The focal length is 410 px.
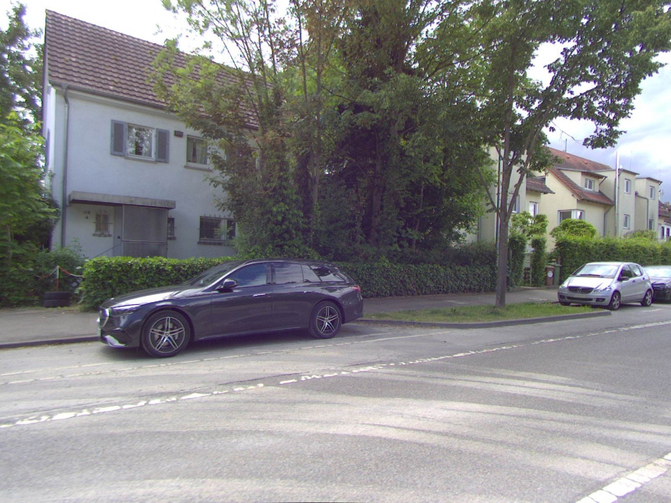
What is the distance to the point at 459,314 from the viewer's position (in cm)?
1014

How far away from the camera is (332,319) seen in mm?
8139

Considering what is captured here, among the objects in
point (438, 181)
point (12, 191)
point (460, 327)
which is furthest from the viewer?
point (438, 181)

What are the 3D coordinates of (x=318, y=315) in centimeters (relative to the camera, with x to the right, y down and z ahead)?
(-32, 117, 779)

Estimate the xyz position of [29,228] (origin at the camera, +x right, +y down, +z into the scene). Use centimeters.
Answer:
(-959, -70, 1255)

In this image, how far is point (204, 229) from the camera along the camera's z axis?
1851 centimetres

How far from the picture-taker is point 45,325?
7.58 m

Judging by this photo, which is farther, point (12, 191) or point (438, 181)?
point (438, 181)

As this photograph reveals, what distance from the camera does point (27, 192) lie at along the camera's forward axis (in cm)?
1070

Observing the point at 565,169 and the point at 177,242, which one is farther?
the point at 565,169

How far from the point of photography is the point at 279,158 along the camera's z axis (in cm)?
1209

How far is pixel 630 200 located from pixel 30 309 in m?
43.7

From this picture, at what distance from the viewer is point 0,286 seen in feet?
34.9

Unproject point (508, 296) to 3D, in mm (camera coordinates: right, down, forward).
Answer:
(6321, 1608, 15406)

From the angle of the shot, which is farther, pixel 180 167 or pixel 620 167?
pixel 620 167

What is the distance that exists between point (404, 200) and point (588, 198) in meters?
23.3

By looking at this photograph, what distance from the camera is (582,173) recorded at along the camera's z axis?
3320cm

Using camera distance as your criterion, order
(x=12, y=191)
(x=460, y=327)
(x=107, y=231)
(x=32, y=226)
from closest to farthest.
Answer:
1. (x=460, y=327)
2. (x=12, y=191)
3. (x=32, y=226)
4. (x=107, y=231)

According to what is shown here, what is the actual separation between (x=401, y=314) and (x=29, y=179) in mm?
11465

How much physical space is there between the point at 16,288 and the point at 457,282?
14.8m

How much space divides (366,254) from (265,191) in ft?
13.0

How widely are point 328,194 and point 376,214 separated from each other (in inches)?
90.4

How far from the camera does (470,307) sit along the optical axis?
37.3 ft
